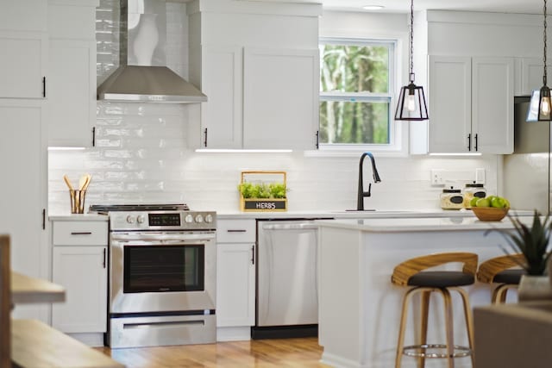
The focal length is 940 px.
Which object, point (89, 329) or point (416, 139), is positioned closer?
point (89, 329)

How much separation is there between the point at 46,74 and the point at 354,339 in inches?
109

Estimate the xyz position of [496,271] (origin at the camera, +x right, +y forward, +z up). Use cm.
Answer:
(125, 536, -50)

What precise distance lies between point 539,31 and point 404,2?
138cm

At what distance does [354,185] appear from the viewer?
7.65 meters

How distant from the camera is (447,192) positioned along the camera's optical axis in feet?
25.6

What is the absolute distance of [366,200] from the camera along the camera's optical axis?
767 cm

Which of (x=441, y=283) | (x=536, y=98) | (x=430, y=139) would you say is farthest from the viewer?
(x=430, y=139)

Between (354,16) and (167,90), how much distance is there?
1.80 metres

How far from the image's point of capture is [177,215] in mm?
6609

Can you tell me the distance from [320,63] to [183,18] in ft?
3.76

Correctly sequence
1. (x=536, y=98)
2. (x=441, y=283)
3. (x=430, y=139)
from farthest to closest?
(x=430, y=139), (x=536, y=98), (x=441, y=283)

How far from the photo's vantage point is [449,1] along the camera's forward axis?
7.17 m

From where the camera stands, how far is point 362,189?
744 cm

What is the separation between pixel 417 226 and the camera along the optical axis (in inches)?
211

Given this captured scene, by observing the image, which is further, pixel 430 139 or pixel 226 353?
pixel 430 139

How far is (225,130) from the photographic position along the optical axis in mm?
7020

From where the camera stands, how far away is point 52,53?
6.62m

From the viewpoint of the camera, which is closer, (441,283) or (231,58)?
(441,283)

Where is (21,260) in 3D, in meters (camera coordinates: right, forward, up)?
(-1.71, 6.35, -0.52)

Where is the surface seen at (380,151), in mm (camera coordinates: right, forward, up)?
(864, 7785, 270)

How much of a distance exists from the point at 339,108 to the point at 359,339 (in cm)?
289

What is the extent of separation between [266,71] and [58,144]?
1.64 meters
